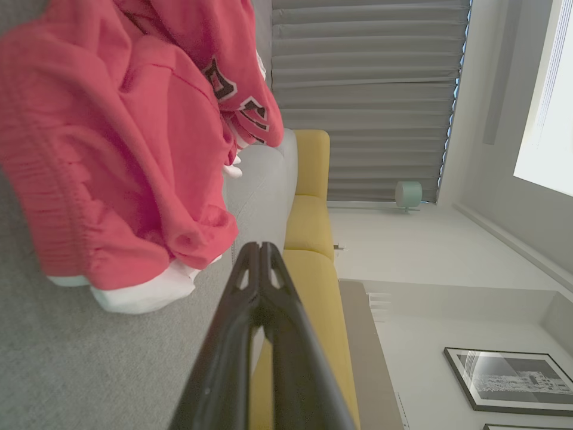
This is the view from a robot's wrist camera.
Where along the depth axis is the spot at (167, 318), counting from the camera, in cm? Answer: 20.9 centimetres, roughly.
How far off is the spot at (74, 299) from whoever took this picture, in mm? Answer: That's 127 millimetres.
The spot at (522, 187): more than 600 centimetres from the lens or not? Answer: No.
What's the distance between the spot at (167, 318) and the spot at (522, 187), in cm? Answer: Around 342.6 centimetres, point to point.
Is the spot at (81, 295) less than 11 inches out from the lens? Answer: Yes.
